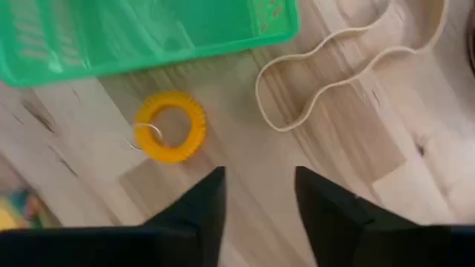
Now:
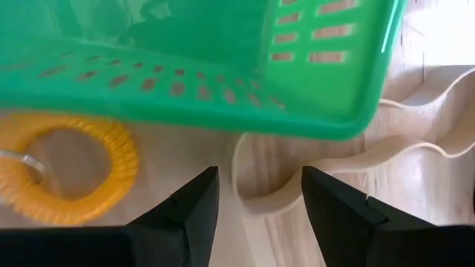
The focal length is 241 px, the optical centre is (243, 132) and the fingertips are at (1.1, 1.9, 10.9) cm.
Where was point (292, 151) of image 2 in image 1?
[298, 89]
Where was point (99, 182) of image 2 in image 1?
[187, 134]
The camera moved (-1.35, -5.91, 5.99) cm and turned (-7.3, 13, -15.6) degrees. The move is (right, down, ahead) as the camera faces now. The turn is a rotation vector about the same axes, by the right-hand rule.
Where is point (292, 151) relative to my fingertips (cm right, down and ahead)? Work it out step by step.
Same point in image 1: (298, 89)
Lens distortion: small
Without the rotation = (298, 89) rotated by (7.3, -13, 15.6) degrees = (257, 68)
Parallax in y = 68 - 151 = -83 px
Pixels from centre = 68 - 132 = -64 px
Depth = (focal length · move down - pixels from centre · move ahead) / parallax = (241 · (-5.91) - (-64) · 5.99) / (-83) = (-1424.31 - (-383.36)) / (-83) = -1040.95 / (-83) = 12.5 cm
Right of the camera = (x - centre x) · depth / focal length = (292 - 243) · 12.5 / 241 = 2.5 cm
Down from the camera = (y - centre y) · depth / focal length = (151 - 132) · 12.5 / 241 = 1.0 cm
Offset = (right, down, depth) - fingertips = (2.5, 1.0, 12.5) - (1.1, 1.9, 10.9) = (1.4, -0.9, 1.6) cm
Would the fingertips close on that exact spot? no
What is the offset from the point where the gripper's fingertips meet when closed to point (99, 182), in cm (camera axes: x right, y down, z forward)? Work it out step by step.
Same point in image 1: (187, 134)
Lens distortion: small
Without the rotation = (187, 134) rotated by (7.3, -13, 15.6) degrees = (131, 78)
Parallax in y = 78 - 182 = -104 px
Pixels from centre = 78 - 132 = -54 px
Depth = (focal length · move down - pixels from centre · move ahead) / parallax = (241 · (-5.91) - (-54) · 5.99) / (-104) = (-1424.31 - (-323.46)) / (-104) = -1100.85 / (-104) = 10.6 cm
Right of the camera = (x - centre x) · depth / focal length = (99 - 243) · 10.6 / 241 = -6.3 cm
Down from the camera = (y - centre y) · depth / focal length = (182 - 132) · 10.6 / 241 = 2.2 cm
Offset = (right, down, depth) - fingertips = (-6.3, 2.2, 10.6) - (1.1, 1.9, 10.9) = (-7.4, 0.3, -0.3) cm
Would the fingertips close on that exact spot? no
